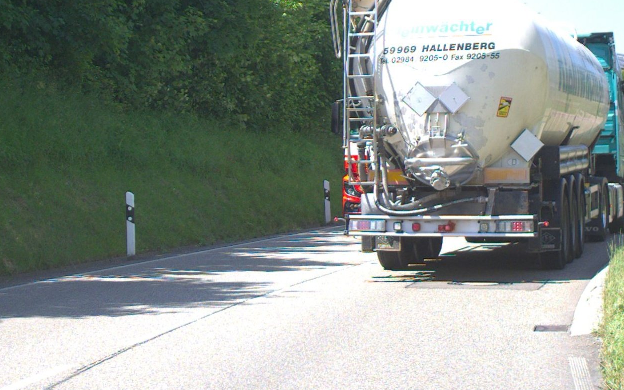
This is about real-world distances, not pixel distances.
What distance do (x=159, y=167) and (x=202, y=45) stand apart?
294 inches

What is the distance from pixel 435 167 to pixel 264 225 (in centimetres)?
1622

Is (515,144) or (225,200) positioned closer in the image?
(515,144)

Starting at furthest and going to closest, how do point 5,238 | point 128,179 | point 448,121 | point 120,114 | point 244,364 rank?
1. point 120,114
2. point 128,179
3. point 5,238
4. point 448,121
5. point 244,364

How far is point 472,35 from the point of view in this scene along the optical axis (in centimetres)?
2031

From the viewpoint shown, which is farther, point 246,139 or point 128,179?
point 246,139

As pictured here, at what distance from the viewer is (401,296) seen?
1908 centimetres

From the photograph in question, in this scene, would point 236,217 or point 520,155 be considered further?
point 236,217

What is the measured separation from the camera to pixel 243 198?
1471 inches

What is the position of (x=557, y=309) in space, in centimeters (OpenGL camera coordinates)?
(248, -115, -1743)

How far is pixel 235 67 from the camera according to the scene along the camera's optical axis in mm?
41931

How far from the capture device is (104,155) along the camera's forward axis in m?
31.5

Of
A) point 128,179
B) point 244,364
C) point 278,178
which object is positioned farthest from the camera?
point 278,178

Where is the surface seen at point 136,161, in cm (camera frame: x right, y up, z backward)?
(-337, 64, -3291)

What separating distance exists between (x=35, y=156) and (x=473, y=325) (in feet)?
45.6

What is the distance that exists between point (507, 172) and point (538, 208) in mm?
693

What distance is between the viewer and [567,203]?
22.1 meters

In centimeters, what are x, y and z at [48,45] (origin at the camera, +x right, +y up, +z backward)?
(-517, 291, -3345)

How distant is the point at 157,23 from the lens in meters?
38.6

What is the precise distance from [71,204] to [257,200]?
10226 mm

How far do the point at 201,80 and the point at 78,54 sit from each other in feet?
15.4

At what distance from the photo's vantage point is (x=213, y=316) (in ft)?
55.0

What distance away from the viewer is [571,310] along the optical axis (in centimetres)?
1724
